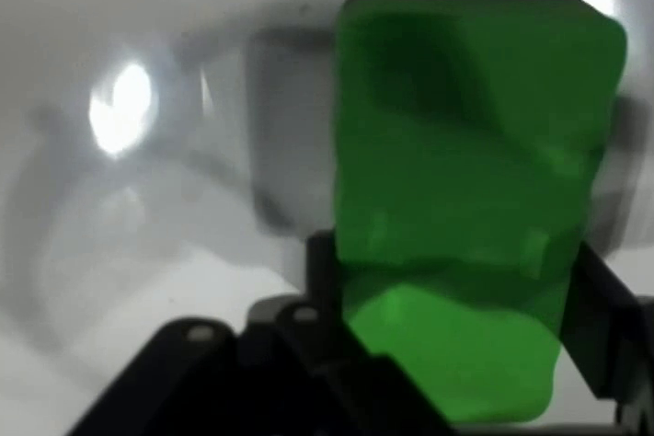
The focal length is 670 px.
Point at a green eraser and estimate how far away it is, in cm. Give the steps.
Location: (479, 69)
Opposite edges: (336, 198), (588, 201)
Size in pixels = sqrt((588 - 336)**2 + (201 - 198)**2) = 252 px
Physical size ~ 5.3 cm
Depth = focal length * physical size / size in pixels = 670 * 5.3 / 252 = 14.1 cm
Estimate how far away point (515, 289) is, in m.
0.15
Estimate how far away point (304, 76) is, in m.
0.15
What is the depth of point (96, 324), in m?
0.19
